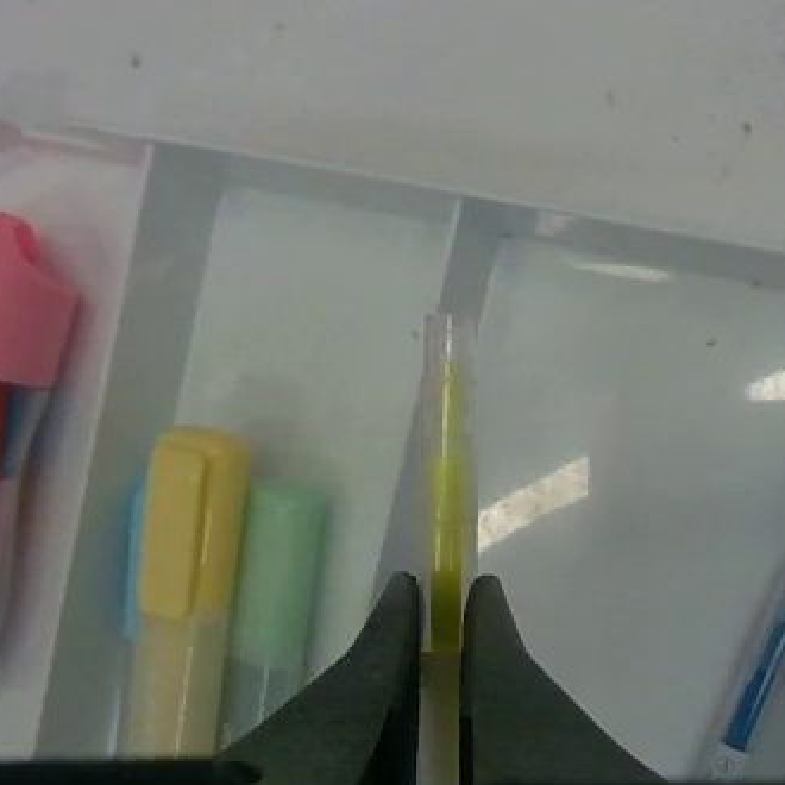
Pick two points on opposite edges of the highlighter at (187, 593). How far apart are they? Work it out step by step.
Real span: about 2.2 cm
Edges: (137, 589), (232, 598)
Span in pixels = sqrt((232 - 137)^2 + (598 - 589)^2) = 95 px
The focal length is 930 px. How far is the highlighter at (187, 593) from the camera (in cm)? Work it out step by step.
Distance = focal length * real span / span in pixels = 930 * 2.2 / 95 = 21.5 cm
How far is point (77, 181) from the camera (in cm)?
26.2
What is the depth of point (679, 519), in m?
0.220
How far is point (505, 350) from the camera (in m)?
0.230
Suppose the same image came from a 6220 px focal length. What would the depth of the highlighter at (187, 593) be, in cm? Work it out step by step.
Distance = focal length * real span / span in pixels = 6220 * 2.2 / 95 = 144.0 cm
